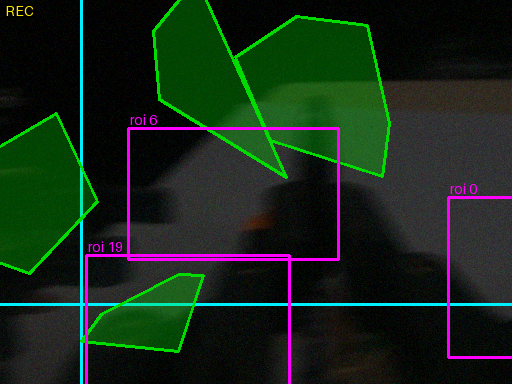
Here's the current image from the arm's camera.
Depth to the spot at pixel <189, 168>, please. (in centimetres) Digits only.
55.5
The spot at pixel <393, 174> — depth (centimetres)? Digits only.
35.0
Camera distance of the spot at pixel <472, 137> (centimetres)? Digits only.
33.5
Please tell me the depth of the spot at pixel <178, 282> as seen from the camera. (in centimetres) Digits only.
38.0
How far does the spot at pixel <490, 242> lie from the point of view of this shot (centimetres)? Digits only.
25.1
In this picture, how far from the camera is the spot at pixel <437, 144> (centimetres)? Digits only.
35.0
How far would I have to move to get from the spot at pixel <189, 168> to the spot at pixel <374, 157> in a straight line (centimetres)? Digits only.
29.4
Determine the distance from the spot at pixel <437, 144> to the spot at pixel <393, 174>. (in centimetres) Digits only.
5.9
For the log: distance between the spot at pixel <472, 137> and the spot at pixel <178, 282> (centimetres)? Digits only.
34.2
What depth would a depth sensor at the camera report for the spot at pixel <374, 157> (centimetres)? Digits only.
38.0
